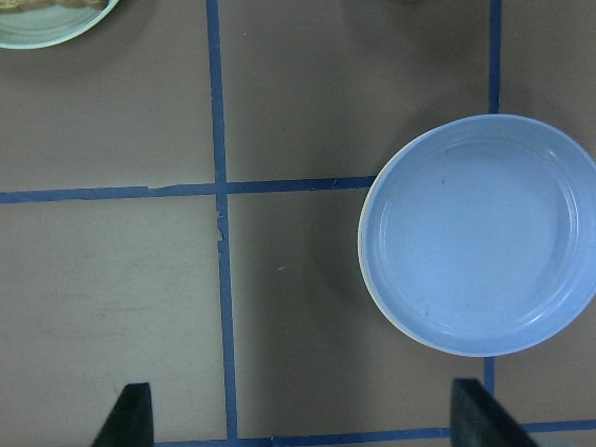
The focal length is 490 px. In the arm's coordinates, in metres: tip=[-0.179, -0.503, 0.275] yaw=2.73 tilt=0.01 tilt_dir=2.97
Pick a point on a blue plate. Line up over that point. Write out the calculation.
Blue plate: at (480, 235)
Going straight down, the gripper lands at: (271, 246)
Gap right in the image ~ 0.187 m
Gap up in the image ~ 0.010 m
Image right, in the arm's axes = (cos(yaw), sin(yaw)) = (cos(2.73), sin(2.73)) = (-0.916, 0.400)
Image up, in the arm's axes = (-sin(yaw), cos(yaw)) = (-0.400, -0.916)
Move = gap right * image right + gap up * image up = 0.187 * (-0.916, 0.400) + 0.010 * (-0.400, -0.916) = (-0.175, 0.066) m
Goal = tip + move = (-0.179, -0.503) + (-0.175, 0.066) = (-0.354, -0.437) m
Length of the move = sqrt((-0.175)**2 + 0.066**2) = 0.187 m
Lined up before the move (within 0.02 m)? 0.187 >= 0.02, so no
